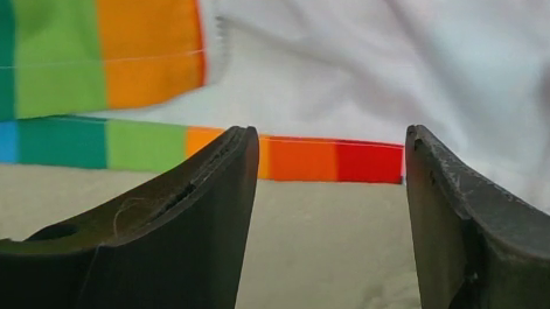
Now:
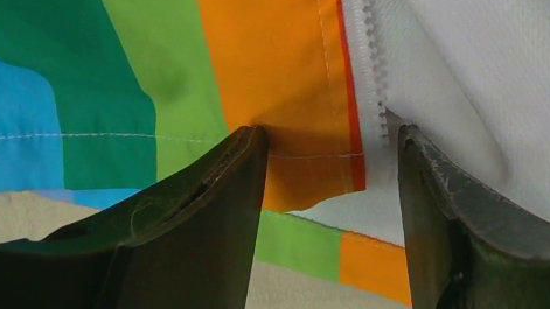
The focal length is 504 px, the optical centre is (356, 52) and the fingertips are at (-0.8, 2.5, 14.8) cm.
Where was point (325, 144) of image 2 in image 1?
[175, 45]
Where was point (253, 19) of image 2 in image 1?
out of view
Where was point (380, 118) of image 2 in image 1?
[215, 21]
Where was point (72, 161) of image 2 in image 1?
out of view
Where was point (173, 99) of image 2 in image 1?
[38, 28]
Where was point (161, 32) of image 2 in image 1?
out of view
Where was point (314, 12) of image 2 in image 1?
out of view
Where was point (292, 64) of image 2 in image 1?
out of view
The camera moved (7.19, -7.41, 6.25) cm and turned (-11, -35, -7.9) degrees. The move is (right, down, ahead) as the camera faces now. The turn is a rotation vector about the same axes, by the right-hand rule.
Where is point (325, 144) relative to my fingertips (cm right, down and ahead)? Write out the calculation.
Match in image 1: (175, 45)
Lens distortion: small
Corrected for the turn = (175, 45) rotated by (11, 35, 7.9) degrees = (503, -58)
Parallax in y = -58 - 144 = -202 px
Pixels from centre = -58 - 52 = -110 px
Depth = (focal length · move down - pixels from centre · move ahead) / parallax = (504 · (-7.41) - (-110) · 6.25) / (-202) = (-3734.64 - (-687.5)) / (-202) = -3047.14 / (-202) = 15.1 cm
Right of the camera = (x - centre x) · depth / focal length = (325 - 356) · 15.1 / 504 = -0.9 cm
Down from the camera = (y - centre y) · depth / focal length = (144 - 52) · 15.1 / 504 = 2.8 cm
Offset = (right, down, depth) - fingertips = (-0.9, 2.8, 15.1) - (-0.8, 2.5, 14.8) = (-0.1, 0.3, 0.3) cm
If I closed now, would that point be between the fingertips? yes
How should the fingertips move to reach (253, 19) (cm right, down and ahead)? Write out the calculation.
Match in image 1: out of view, so can't triangulate
Estimated depth ≈ 13.5 cm
Right of the camera = (x - centre x) · depth / focal length = (253 - 356) · 13.5 / 504 = -2.8 cm
Down from the camera = (y - centre y) · depth / focal length = (19 - 52) · 13.5 / 504 = -0.9 cm
Offset = (right, down, depth) - fingertips = (-2.8, -0.9, 13.5) - (-0.8, 2.5, 14.8) = (-2.0, -3.4, -1.3) cm
If I closed now, would that point be between the fingertips? no
